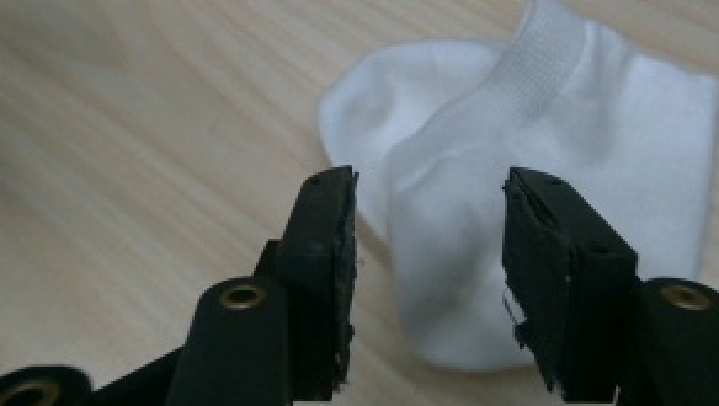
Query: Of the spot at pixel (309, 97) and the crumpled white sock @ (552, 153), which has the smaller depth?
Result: the crumpled white sock @ (552, 153)
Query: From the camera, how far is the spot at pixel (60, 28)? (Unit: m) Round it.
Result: approximately 0.18 meters
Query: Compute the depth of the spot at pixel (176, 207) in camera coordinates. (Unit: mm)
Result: approximately 152 millimeters
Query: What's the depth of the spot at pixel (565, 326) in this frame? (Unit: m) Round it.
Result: approximately 0.07 meters
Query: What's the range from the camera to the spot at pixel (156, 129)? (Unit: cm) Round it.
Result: approximately 16 centimeters
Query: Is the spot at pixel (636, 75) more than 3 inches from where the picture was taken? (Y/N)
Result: Y
